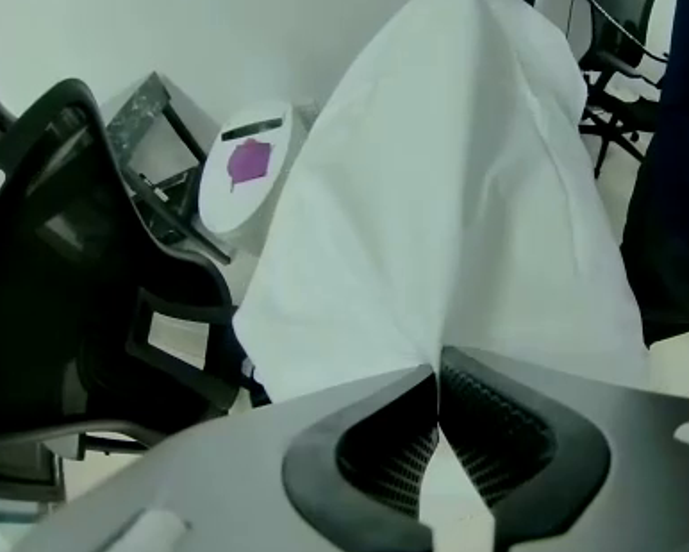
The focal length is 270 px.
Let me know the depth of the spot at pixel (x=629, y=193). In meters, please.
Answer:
0.829 meters.
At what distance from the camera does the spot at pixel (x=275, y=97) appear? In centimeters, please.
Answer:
111.3 centimeters.
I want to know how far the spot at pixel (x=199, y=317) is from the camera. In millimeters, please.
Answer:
630 millimeters.
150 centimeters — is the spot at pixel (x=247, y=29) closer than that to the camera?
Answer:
Yes.
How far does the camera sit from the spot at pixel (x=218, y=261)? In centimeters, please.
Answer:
141.1 centimeters.
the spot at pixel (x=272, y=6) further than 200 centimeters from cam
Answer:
No.
